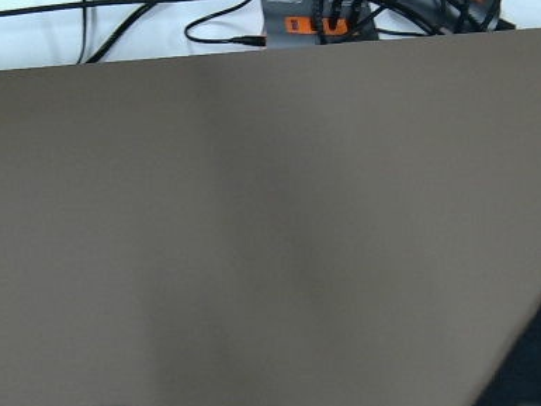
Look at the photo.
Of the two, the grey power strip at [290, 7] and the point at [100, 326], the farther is the grey power strip at [290, 7].
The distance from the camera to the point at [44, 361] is 34.5cm.
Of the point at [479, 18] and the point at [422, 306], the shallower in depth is the point at [422, 306].
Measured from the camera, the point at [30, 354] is 34.6cm away.
